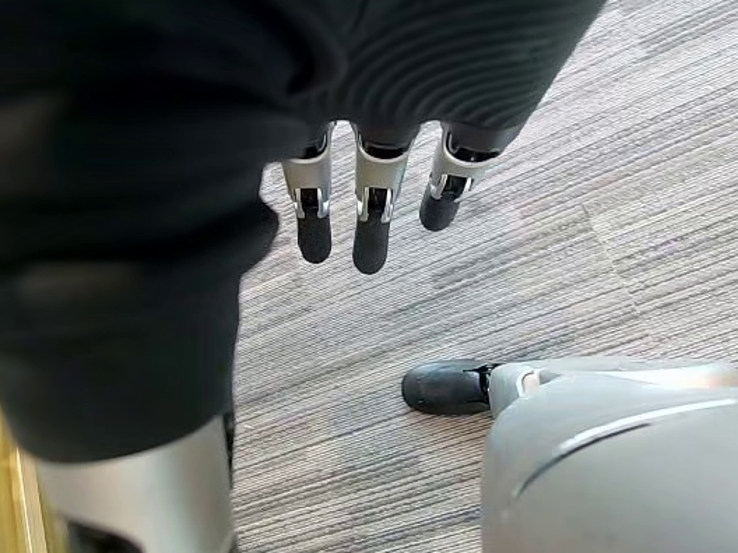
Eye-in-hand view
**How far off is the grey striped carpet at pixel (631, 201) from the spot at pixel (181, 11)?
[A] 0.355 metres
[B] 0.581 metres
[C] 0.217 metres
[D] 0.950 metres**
B

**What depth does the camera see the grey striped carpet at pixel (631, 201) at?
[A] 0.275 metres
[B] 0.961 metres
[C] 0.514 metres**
C

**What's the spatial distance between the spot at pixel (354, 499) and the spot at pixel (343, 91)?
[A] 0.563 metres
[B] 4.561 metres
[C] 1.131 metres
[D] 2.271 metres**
A

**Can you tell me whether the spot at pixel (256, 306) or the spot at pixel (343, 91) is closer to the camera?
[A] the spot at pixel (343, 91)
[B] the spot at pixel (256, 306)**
A

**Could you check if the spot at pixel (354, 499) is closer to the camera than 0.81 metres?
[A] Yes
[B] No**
A

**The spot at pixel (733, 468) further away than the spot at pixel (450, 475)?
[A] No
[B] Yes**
A

